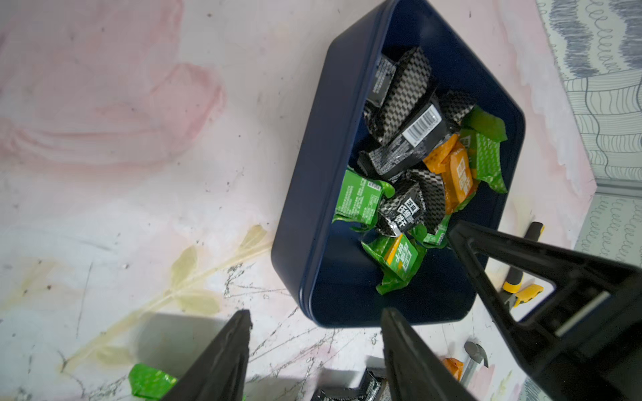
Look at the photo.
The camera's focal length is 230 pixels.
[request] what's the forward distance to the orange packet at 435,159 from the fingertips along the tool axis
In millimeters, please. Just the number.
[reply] 118
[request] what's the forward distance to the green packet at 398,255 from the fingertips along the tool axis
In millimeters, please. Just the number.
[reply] 94
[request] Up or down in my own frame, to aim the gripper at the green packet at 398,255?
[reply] down
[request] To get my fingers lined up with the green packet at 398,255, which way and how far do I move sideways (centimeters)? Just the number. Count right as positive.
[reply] 7.3
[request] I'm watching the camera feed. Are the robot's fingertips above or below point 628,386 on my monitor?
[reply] above
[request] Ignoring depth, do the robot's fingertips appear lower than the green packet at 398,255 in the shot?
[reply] yes
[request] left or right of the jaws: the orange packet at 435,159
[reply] right
